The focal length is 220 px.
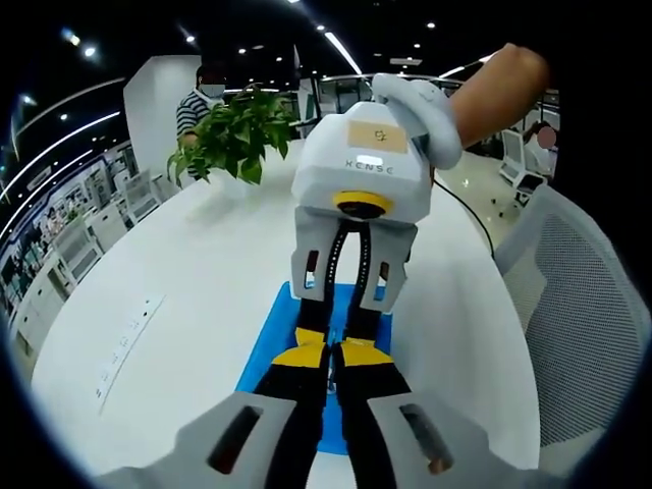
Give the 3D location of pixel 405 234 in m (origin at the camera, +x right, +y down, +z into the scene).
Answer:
(0.051, -0.007, 0.139)

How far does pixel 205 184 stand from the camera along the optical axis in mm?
893

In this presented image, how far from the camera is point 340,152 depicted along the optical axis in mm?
79

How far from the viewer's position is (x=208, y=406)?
0.16 m

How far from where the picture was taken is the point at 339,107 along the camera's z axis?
514.0cm

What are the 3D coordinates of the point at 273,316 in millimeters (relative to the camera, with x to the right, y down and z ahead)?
(-58, 72, 205)

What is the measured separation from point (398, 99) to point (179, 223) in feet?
2.31

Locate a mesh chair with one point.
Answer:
(580,306)

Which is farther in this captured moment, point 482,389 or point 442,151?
point 482,389

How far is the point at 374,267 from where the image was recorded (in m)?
0.14

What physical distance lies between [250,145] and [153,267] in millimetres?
389

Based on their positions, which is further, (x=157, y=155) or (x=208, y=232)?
(x=157, y=155)

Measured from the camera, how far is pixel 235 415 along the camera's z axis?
43mm

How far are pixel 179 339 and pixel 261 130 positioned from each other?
50.5 centimetres

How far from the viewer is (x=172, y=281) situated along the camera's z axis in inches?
13.36

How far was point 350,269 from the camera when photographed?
12.78 inches

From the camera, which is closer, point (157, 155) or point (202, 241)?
point (202, 241)

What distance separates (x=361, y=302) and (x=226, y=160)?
0.49 m
